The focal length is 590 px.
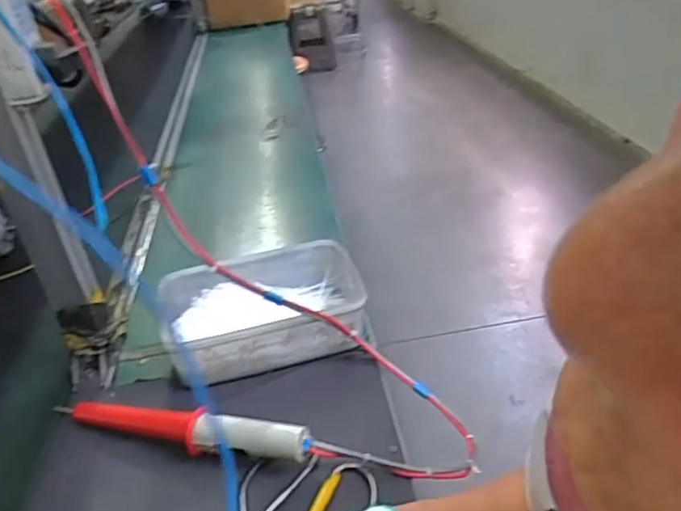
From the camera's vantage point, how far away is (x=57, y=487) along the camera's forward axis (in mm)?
542

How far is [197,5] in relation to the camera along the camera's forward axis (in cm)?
244.1

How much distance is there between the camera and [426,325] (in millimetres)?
1833

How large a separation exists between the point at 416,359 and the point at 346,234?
27.81 inches

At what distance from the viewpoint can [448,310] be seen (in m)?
1.882

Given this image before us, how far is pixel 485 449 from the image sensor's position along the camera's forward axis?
1457mm

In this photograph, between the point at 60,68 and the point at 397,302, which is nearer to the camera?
the point at 60,68

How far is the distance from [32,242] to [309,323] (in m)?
0.299

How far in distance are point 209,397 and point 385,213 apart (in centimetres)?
181.8

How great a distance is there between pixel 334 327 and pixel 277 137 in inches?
29.98

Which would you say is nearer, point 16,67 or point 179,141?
point 16,67

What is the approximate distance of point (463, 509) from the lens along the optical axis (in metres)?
0.380

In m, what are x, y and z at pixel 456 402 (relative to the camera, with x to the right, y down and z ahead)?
(0.311, 0.391, 1.575)

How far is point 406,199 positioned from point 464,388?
1.066 m

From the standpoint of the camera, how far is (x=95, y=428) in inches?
23.06

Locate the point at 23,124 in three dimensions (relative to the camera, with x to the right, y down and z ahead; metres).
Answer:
(-0.295, -0.122, 0.542)

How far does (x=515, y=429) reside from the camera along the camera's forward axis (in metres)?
1.482

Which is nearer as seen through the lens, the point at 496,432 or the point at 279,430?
the point at 279,430

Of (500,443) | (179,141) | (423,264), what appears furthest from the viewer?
(423,264)

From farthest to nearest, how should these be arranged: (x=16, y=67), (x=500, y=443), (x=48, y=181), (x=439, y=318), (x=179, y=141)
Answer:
1. (x=439, y=318)
2. (x=500, y=443)
3. (x=179, y=141)
4. (x=48, y=181)
5. (x=16, y=67)

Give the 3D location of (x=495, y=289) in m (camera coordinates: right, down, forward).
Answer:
(0.525, 0.116, 2.001)

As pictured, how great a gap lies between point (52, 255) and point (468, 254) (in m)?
1.746

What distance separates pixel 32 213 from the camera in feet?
1.945
